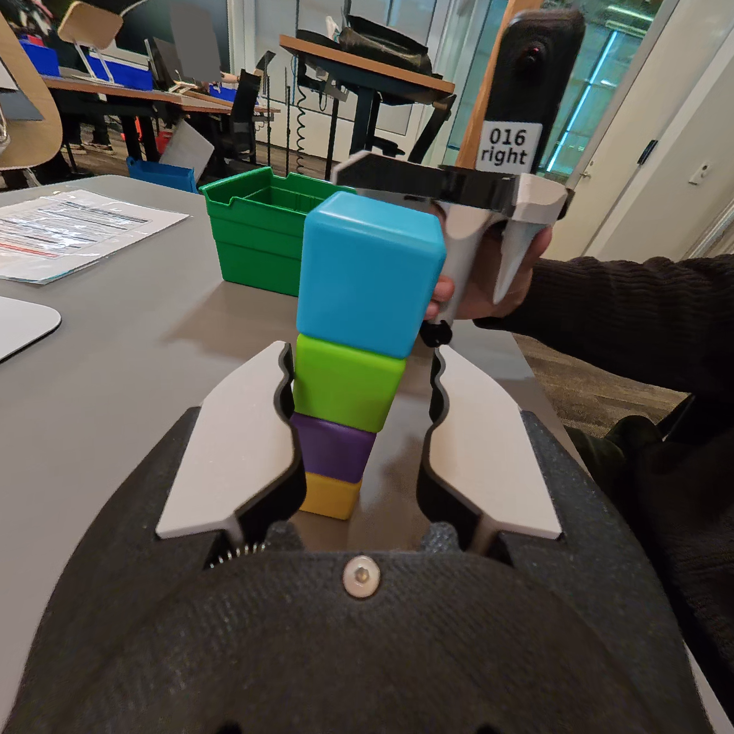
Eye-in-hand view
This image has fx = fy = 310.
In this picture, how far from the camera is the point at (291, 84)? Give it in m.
About 4.47 m.
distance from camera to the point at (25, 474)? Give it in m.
About 0.17 m.
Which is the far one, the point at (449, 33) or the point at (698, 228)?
The point at (449, 33).
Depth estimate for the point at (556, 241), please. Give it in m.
About 3.33 m.
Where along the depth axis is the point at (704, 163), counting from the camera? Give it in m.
About 2.16 m.
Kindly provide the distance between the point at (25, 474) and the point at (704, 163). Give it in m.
About 3.56 m.
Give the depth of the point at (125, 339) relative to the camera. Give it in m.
About 0.27 m.
